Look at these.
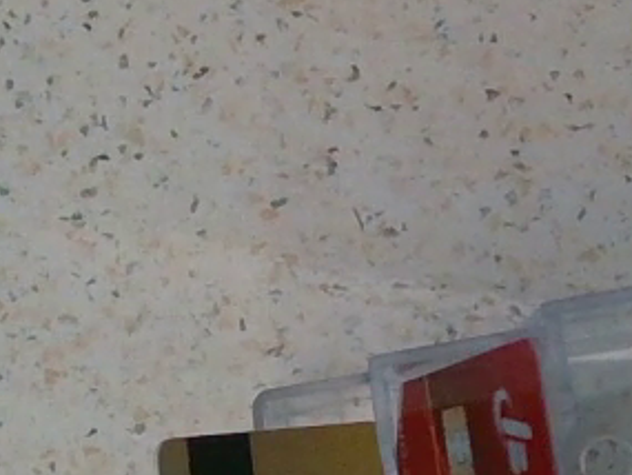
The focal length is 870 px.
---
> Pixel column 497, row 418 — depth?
Maybe 0.107 m.
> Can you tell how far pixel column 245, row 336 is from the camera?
Close to 0.181 m.
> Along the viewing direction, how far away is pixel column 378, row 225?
About 0.178 m.
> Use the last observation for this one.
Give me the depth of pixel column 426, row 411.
0.129 m, roughly.
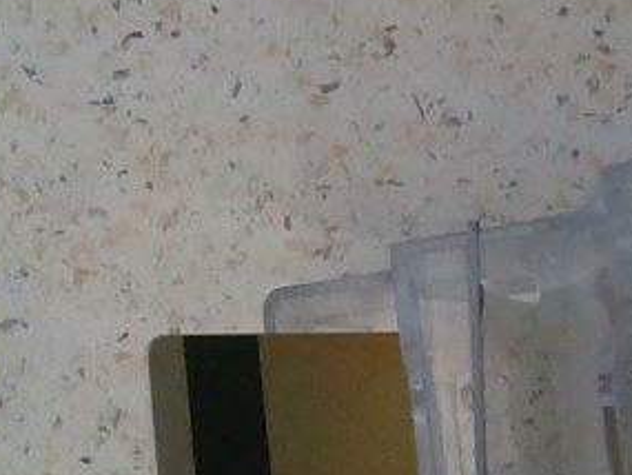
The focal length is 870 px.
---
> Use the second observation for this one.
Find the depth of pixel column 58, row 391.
Depth: 0.173 m.
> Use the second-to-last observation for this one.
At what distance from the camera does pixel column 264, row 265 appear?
Roughly 0.183 m.
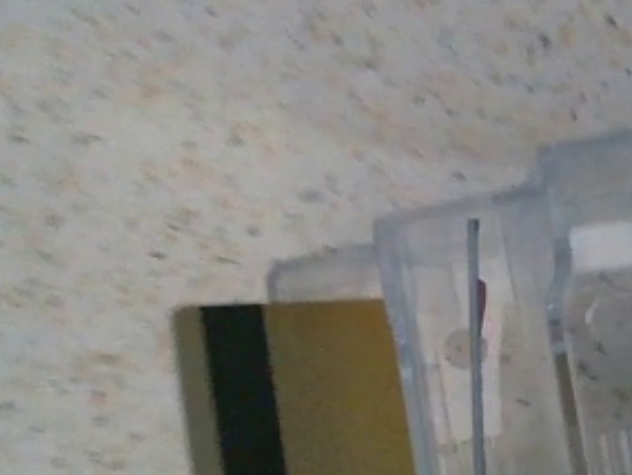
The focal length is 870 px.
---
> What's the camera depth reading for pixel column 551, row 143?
Maybe 0.167 m.
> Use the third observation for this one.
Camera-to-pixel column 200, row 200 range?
0.189 m, roughly.
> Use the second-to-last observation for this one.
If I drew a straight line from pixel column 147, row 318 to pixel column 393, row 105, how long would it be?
Looks like 0.061 m.
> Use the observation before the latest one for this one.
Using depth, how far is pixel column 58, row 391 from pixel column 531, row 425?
They're about 0.089 m apart.
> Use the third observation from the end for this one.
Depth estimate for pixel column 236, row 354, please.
Its depth is about 0.181 m.
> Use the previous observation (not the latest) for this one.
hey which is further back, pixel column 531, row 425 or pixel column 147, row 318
That's pixel column 147, row 318.
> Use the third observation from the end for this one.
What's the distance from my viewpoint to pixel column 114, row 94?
It's about 0.201 m away.
